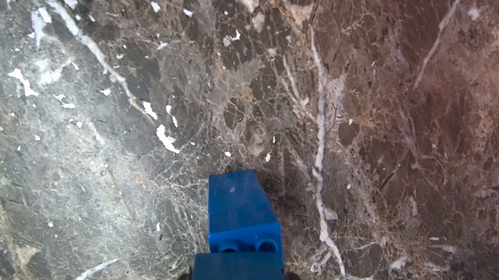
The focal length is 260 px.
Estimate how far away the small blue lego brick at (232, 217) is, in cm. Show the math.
True size ≈ 3.3 cm
Edges: (208, 218), (276, 217)
Size in pixels = √((276 − 208)² + (218 − 217)²) = 68 px
Distance = focal length × true size ÷ size in pixels = 260 × 3.3 ÷ 68 = 12.6 cm
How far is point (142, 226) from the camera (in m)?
0.19
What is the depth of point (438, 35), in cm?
18.3
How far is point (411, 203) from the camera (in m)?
0.20
